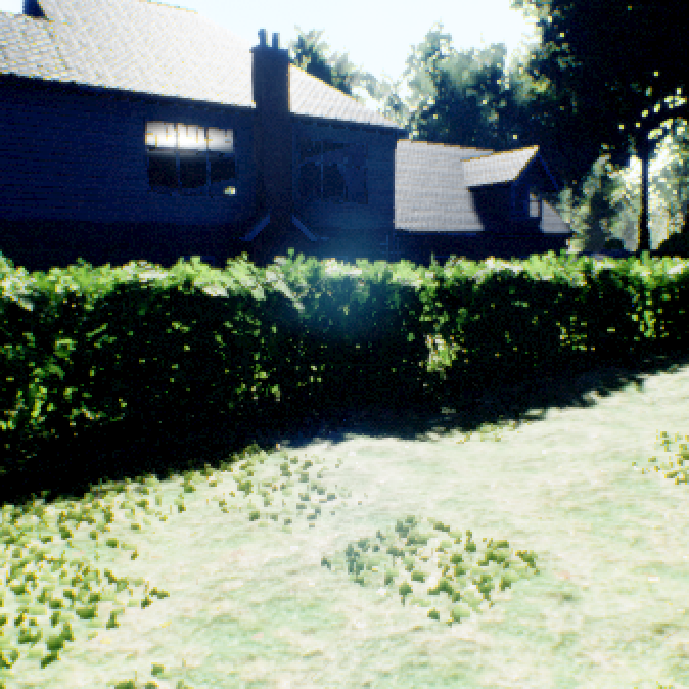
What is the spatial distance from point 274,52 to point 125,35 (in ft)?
15.4

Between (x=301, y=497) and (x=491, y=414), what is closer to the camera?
(x=301, y=497)

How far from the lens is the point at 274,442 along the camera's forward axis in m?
8.86

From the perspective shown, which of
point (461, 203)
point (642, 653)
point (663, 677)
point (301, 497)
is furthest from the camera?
point (461, 203)

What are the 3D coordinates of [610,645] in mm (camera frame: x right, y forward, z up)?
(1675, 4019, -1895)

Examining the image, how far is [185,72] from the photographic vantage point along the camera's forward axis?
66.3 ft

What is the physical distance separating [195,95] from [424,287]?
1090cm

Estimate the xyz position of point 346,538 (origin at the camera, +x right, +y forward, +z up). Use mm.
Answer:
(21, 5693, -1723)

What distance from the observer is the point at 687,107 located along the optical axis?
52.8m

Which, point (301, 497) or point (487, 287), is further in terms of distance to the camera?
point (487, 287)

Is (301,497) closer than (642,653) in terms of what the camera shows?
No

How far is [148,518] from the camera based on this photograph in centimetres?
629

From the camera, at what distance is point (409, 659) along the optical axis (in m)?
3.91

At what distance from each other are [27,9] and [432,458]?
21.5m

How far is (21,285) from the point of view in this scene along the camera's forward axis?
8324mm

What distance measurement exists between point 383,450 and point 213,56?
707 inches

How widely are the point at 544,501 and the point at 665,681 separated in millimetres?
3306

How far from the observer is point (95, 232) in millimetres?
18068

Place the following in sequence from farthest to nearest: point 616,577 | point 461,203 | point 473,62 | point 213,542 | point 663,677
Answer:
point 473,62 → point 461,203 → point 213,542 → point 616,577 → point 663,677

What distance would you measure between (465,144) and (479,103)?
170 inches

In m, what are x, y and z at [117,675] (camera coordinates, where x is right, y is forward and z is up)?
(-1.36, 3.83, -2.00)

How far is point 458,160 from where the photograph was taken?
1226 inches

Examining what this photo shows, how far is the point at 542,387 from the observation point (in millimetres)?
12929
